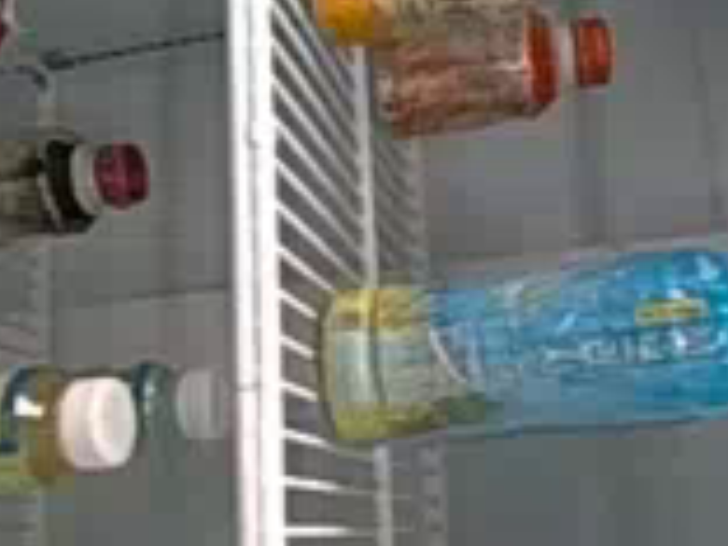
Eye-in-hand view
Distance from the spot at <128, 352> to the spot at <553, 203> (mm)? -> roughly 318 millimetres
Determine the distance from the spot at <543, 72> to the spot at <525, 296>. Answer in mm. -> roughly 206 millimetres
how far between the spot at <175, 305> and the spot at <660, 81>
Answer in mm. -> roughly 375 millimetres
